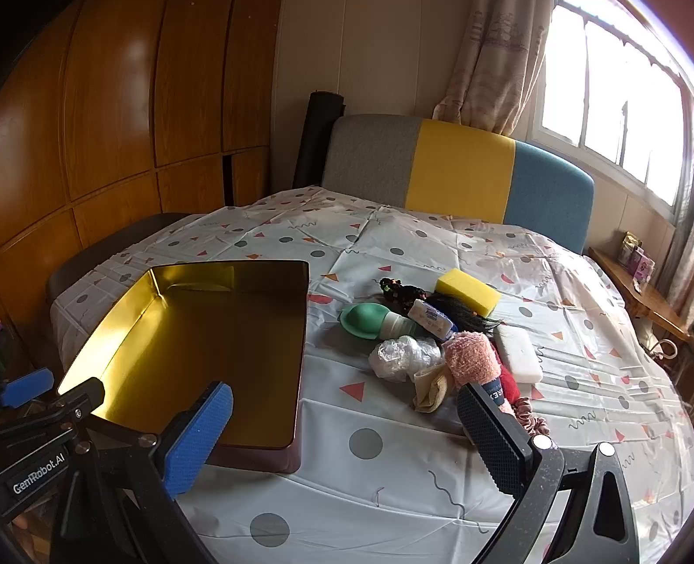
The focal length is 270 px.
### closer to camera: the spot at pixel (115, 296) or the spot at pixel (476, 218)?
The closer one is the spot at pixel (115, 296).

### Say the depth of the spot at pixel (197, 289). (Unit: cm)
The camera is 39.3 centimeters from the spot at pixel (197, 289).

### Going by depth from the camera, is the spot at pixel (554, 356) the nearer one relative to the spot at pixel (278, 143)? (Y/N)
Y

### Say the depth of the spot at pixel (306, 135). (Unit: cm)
Somewhere near 115.4 centimeters.

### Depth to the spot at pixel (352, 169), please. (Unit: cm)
The depth is 104.8 centimeters.

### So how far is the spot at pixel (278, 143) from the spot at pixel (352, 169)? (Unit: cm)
I'd say 66.9 centimeters.

